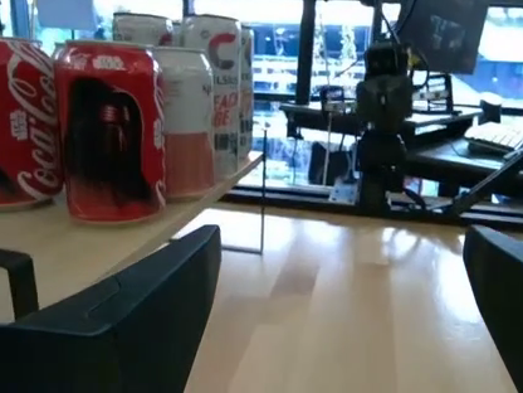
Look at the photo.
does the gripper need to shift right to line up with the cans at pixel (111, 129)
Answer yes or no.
no
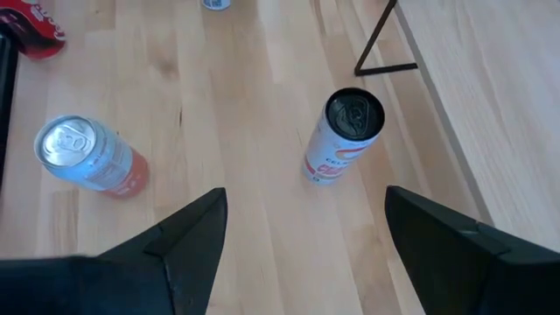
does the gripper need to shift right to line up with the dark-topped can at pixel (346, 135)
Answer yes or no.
yes
